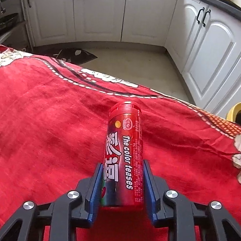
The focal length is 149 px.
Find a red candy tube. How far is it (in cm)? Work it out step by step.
Position in the image: (124, 142)
Edges: (104, 153), (142, 153)
Span in the image = 142 − 104 = 38 px
True span ≈ 2.8 cm
Distance from the camera = focal length × true span ÷ span in the image = 149 × 2.8 ÷ 38 = 11.0 cm
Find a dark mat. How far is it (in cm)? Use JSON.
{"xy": [76, 55], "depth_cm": 114.1}
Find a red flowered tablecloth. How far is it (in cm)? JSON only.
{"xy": [24, 123], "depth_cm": 13.0}
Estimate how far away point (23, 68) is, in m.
0.175
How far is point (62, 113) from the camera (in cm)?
14.5
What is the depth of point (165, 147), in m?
0.145
